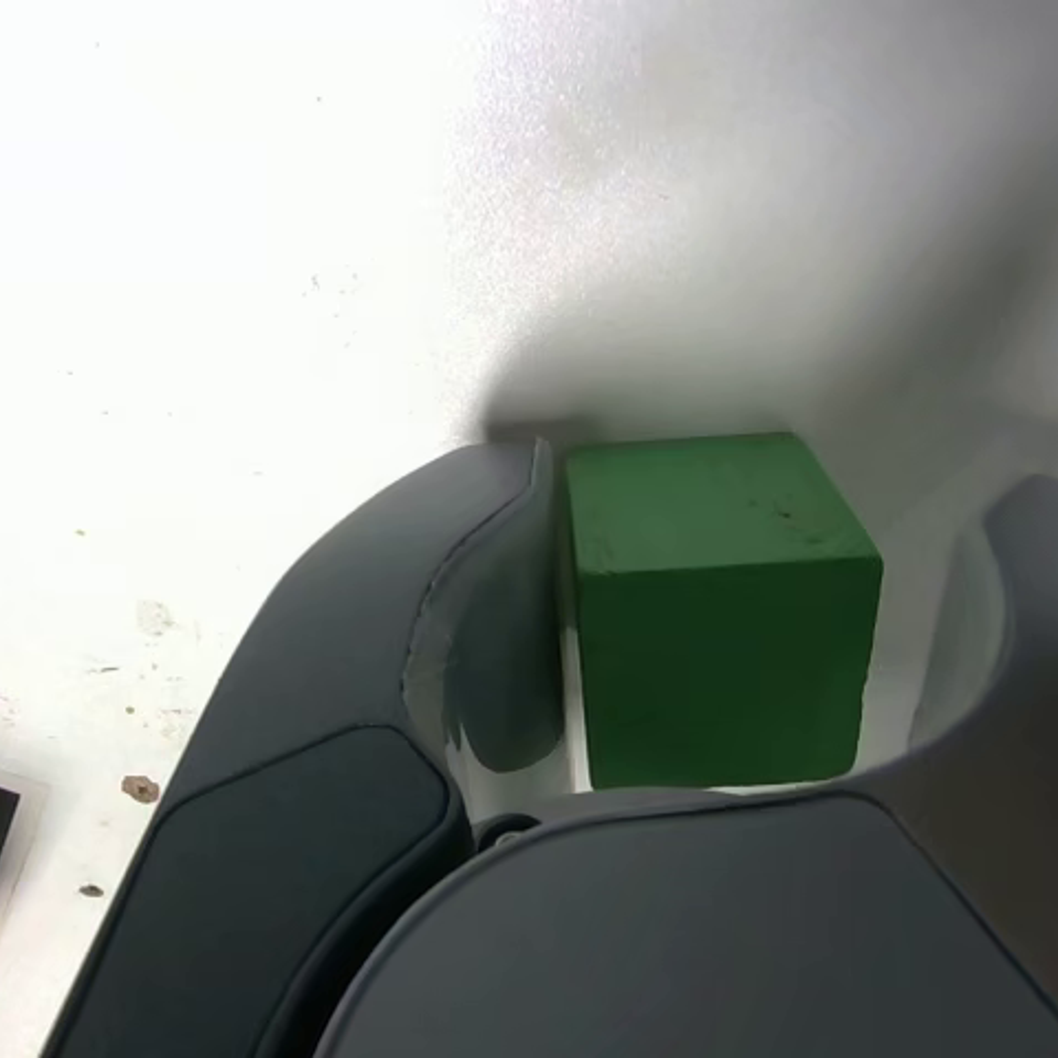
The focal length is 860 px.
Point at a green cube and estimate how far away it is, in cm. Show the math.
Pixel: (728, 571)
Endpoints: (577, 623), (878, 599)
Size in pixels = sqrt((878 - 577)^2 + (623 - 599)^2) = 302 px
True size: about 3.8 cm
Depth = focal length * true size / size in pixels = 860 * 3.8 / 302 = 10.8 cm
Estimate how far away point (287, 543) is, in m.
0.155
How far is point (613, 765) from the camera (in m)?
0.120
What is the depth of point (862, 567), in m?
0.107
